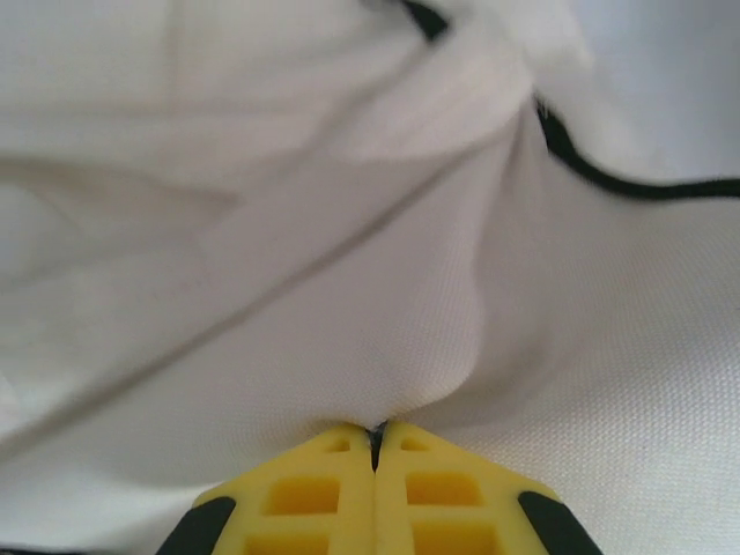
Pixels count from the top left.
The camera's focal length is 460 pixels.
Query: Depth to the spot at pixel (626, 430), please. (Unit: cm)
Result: ~8.9 centimeters
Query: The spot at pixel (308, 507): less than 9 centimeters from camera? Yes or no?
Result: yes
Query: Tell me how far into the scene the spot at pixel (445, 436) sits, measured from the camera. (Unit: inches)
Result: ~3.7 inches
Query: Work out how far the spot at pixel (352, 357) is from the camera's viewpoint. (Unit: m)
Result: ~0.105 meters
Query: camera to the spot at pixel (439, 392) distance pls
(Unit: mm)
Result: ~98 millimeters
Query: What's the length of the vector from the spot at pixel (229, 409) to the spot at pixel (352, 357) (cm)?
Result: ~3.3 centimeters
